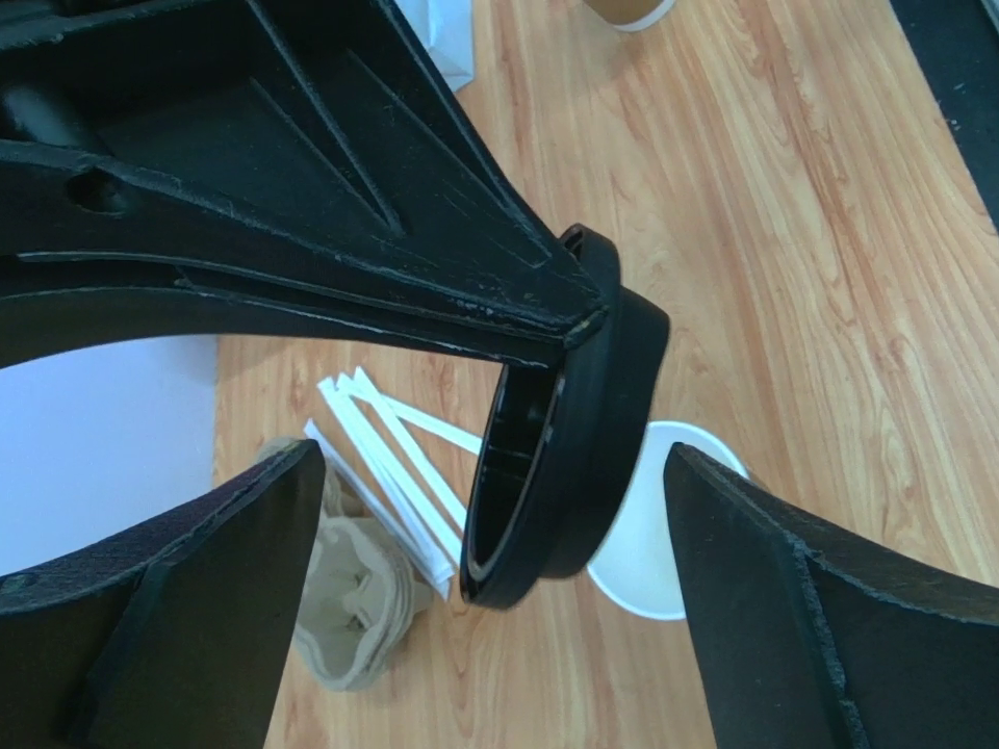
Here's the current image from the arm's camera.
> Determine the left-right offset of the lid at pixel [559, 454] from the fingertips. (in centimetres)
Right by 1 cm.
